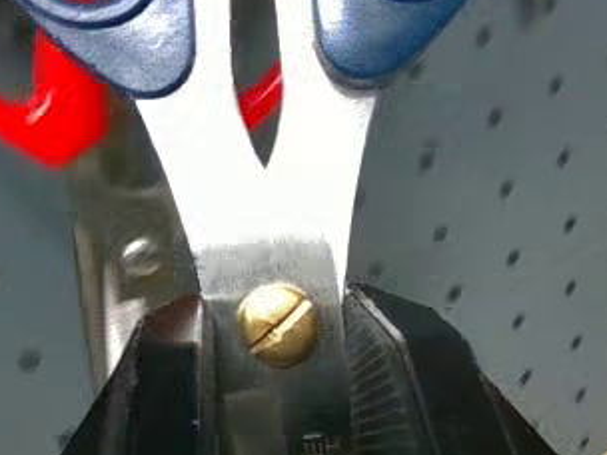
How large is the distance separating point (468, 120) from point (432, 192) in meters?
0.02

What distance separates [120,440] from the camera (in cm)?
7.0

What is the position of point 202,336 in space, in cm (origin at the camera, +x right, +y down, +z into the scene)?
(-1.1, 1.2, 8.5)

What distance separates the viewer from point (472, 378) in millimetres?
79

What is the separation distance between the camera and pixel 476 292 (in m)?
0.27

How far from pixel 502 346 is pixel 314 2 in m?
0.22

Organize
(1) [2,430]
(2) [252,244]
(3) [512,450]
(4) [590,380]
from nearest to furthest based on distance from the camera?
(3) [512,450]
(2) [252,244]
(1) [2,430]
(4) [590,380]

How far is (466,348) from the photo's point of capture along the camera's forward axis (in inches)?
3.30

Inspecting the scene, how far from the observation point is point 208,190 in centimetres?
9.1

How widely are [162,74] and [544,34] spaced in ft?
0.58

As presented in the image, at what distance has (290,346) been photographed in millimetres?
96

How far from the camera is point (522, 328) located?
0.29 meters

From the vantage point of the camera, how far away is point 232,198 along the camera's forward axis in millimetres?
92

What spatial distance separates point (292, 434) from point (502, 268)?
0.19 metres

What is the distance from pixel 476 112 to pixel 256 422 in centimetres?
16.1

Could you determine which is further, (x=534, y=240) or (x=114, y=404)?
(x=534, y=240)

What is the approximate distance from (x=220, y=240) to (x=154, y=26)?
0.03 meters

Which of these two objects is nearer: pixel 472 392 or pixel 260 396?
pixel 472 392

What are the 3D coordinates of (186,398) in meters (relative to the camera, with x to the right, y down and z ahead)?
(-0.011, 0.016, 0.074)

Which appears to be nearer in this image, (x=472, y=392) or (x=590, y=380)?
(x=472, y=392)

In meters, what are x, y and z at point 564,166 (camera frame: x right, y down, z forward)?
(0.084, -0.020, 0.270)

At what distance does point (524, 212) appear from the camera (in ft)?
0.88

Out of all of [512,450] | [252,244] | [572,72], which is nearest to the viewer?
[512,450]
